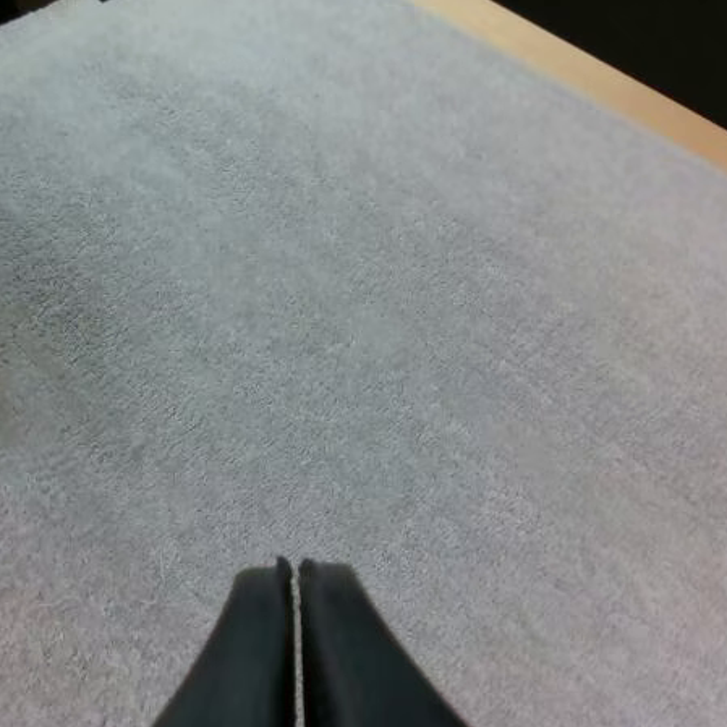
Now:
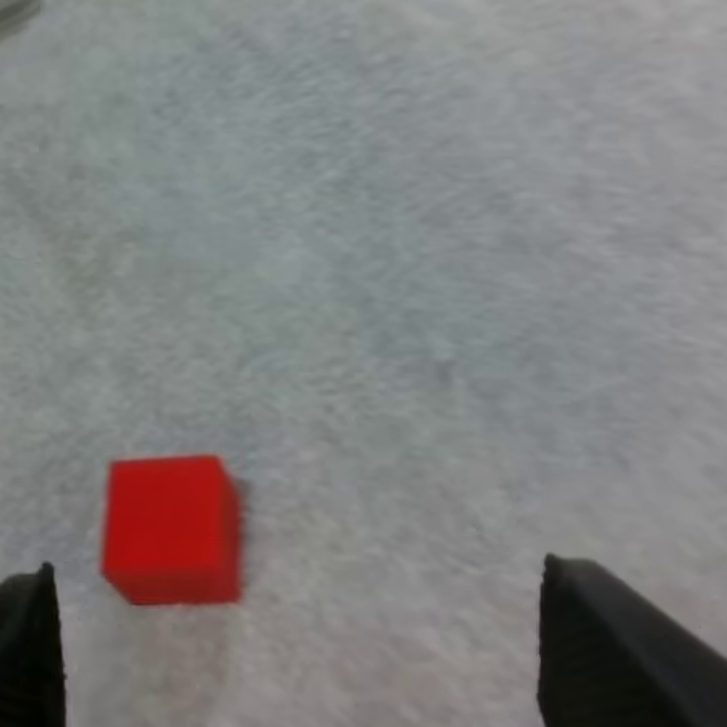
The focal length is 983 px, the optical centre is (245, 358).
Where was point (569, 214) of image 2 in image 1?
[236, 331]
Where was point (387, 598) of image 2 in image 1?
[81, 632]
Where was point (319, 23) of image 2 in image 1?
[51, 195]
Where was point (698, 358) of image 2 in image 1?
[324, 430]
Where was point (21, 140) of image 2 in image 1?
out of view
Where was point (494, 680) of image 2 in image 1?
[161, 685]
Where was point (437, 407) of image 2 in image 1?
[130, 481]
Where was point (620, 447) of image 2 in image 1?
[265, 500]
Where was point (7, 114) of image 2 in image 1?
out of view
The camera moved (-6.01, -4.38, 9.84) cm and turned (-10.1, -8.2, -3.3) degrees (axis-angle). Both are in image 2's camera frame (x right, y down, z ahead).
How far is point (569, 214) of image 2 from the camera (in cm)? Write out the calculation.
Same point in image 1: (236, 331)
Lens distortion: small
Corrected for the turn = (236, 331) rotated by (10.1, 8.2, 3.3) degrees = (386, 157)
Parallax in x = 386 − 569 = -183 px
Pixels from centre = 386 − 245 = 141 px
Depth = (focal length × move right − pixels from centre × move ahead) / parallax = (983 × (-6.01) − 141 × 9.84) / (-183) = (-5907.83 − 1387.44) / (-183) = -7295.27 / (-183) = 39.9 cm
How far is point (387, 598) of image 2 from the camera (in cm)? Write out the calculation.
Same point in image 1: (81, 632)
Lens distortion: small
Corrected for the turn = (81, 632) rotated by (10.1, 8.2, 3.3) degrees = (216, 444)
Parallax in x = 216 − 387 = -171 px
Pixels from centre = 216 − 245 = -29 px
Depth = (focal length × move right − pixels from centre × move ahead) / parallax = (983 × (-6.01) − (-29) × 9.84) / (-171) = (-5907.83 − (-285.36)) / (-171) = -5622.47 / (-171) = 32.9 cm
